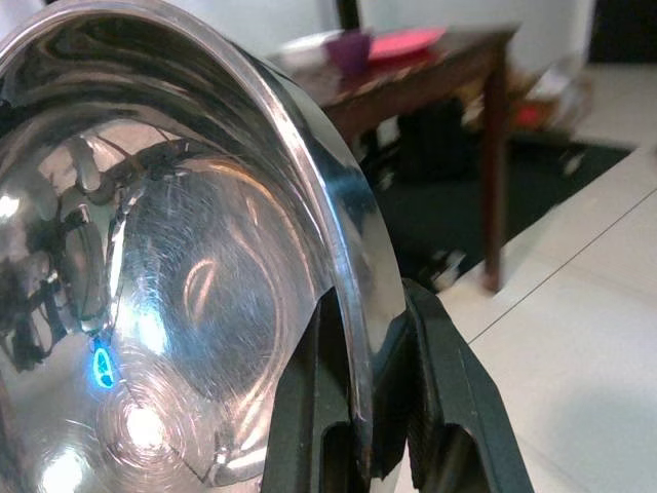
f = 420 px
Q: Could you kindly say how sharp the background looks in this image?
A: It is blurry and out of focus.
Q: camera to point column 267, row 465 distance pls
Measure in cm. Roughly is fine. Write numbers in words.
A: six centimetres
Q: Please give distance of point column 77, row 363 from the spot near column 406, row 42. Measure in cm. Roughly is fine. Write numbers in words.
A: eighty-eight centimetres
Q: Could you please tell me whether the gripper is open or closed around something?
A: Closed on a metal bowl's rim.
Q: Say whether point column 373, row 336 is located less than 20 centimetres from the camera that shot this. Write 1 for yes and 0 for no.
A: 1
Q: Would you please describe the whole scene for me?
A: A black gripper is holding a shiny metal bowl by its rim, and the bowl fills much of the left side of the view. Behind it is a dark wooden table with a few items on top, including something pink and something purple. The floor has pale tiles, with a dark area and some clutter under and behind the table.
Q: What's the camera's distance to point column 98, row 442 in cm? Roughly is fine. Write numbers in words.
A: fifteen centimetres
